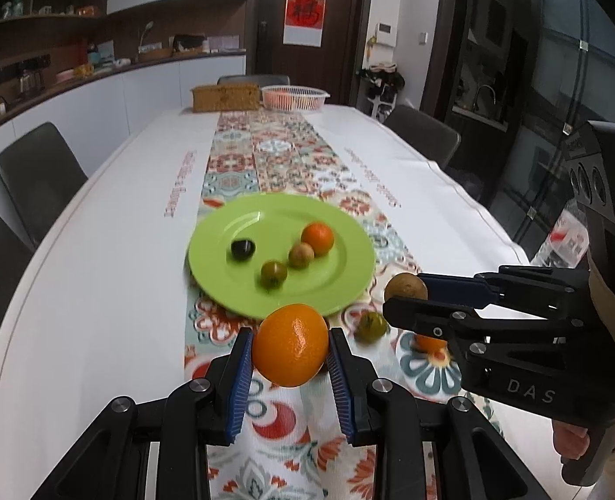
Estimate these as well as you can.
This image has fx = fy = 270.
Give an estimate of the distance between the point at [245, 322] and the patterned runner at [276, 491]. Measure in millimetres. ~159 millimetres
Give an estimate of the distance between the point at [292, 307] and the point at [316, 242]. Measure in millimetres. ~198 millimetres
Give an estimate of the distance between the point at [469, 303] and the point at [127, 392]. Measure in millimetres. ~276 millimetres
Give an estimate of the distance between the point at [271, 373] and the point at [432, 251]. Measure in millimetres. ~343 millimetres
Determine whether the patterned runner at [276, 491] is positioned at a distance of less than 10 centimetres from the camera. no
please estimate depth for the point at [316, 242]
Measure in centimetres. Estimated at 31 centimetres.
